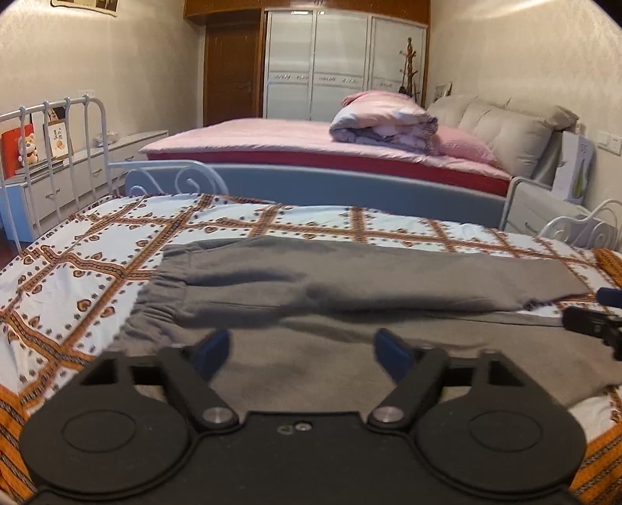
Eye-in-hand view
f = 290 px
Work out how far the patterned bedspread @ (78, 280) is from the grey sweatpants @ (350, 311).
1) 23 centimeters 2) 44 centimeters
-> 2) 44 centimeters
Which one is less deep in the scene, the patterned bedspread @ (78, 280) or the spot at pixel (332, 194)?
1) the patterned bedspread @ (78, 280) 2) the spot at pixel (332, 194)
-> 1) the patterned bedspread @ (78, 280)
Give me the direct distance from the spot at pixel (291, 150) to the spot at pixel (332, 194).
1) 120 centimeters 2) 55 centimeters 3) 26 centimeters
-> 3) 26 centimeters
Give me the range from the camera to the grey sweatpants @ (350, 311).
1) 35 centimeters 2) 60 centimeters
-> 1) 35 centimeters
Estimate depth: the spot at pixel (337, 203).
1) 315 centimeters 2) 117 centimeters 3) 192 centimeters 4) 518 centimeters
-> 2) 117 centimeters
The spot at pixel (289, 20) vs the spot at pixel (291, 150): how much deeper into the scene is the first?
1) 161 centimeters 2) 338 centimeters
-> 1) 161 centimeters
